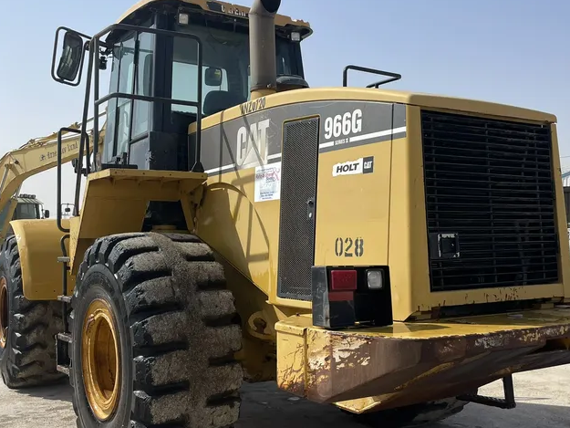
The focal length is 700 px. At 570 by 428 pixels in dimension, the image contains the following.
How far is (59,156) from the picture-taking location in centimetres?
560

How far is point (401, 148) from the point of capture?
141 inches

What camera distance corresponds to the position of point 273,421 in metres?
5.54

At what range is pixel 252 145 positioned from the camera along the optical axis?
4492 millimetres

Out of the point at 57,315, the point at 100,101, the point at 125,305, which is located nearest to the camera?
the point at 125,305

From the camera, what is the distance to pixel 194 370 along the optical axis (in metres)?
3.80

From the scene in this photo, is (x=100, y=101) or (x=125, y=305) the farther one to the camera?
(x=100, y=101)

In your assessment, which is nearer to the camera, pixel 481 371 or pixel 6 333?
pixel 481 371

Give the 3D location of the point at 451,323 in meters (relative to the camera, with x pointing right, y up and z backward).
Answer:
(0.83, -0.54, -3.43)

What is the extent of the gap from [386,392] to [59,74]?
3280 mm

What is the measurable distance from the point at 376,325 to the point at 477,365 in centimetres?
50

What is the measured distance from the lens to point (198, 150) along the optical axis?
196 inches

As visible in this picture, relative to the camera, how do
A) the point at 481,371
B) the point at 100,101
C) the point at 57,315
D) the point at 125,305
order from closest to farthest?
the point at 481,371, the point at 125,305, the point at 100,101, the point at 57,315

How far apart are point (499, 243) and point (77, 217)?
3.27 metres

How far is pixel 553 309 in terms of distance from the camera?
13.2ft

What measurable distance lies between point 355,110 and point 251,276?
4.15ft

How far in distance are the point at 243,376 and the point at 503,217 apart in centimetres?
175

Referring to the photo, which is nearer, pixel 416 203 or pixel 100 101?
pixel 416 203

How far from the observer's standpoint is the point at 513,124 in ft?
13.3

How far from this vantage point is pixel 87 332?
4.61 meters

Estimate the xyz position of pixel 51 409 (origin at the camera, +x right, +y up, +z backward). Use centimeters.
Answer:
(-203, -169, -602)

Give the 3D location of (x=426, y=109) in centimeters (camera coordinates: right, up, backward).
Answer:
(74, 55, -367)

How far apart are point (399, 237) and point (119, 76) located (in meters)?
3.30
